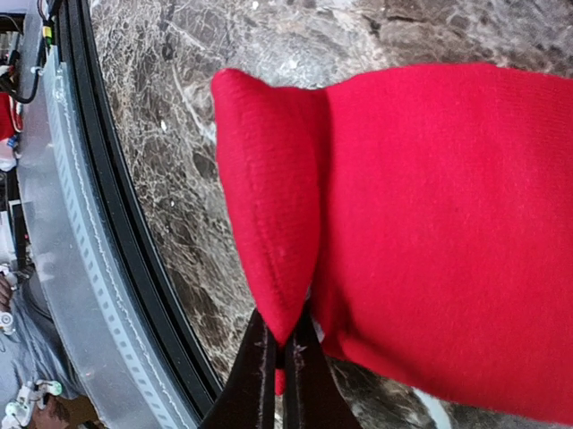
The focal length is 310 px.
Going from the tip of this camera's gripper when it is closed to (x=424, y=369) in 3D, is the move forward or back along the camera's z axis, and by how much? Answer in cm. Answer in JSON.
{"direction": "back", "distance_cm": 1.9}

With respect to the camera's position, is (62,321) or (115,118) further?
(62,321)

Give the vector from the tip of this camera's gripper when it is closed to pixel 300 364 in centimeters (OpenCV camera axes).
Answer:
(0.3, -0.1, -2.6)

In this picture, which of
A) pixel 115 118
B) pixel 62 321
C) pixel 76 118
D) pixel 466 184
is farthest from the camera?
pixel 62 321

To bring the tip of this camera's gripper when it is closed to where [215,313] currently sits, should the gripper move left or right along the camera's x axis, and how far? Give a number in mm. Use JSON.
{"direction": "left", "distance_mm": 27}

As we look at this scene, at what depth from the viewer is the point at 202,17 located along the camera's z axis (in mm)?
98

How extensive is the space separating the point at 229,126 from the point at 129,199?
11.0 cm

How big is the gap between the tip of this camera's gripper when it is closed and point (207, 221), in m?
0.052

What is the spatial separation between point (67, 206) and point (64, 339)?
13.46 inches

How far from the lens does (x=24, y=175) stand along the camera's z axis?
39.9cm

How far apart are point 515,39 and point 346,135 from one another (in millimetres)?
47

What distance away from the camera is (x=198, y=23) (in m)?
0.099

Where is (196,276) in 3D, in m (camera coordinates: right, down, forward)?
(-0.034, 0.026, 0.126)

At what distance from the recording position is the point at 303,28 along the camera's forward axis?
7.6cm

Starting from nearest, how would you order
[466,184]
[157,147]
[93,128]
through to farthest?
1. [466,184]
2. [157,147]
3. [93,128]

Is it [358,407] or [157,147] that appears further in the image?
[157,147]

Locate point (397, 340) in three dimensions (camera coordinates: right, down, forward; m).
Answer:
(0.028, 0.029, 0.065)

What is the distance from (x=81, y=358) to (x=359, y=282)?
0.461 meters

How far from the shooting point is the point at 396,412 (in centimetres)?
7.9

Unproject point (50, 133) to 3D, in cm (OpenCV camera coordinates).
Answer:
(-22.5, -8.1, 24.0)

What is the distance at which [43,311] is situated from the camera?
0.650m

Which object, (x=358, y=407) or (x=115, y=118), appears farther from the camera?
(x=115, y=118)

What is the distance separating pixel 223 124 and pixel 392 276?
52mm

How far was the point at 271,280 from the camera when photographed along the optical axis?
0.067 metres

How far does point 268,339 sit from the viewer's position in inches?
2.48

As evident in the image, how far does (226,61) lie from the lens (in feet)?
0.310

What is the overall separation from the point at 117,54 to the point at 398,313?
0.593ft
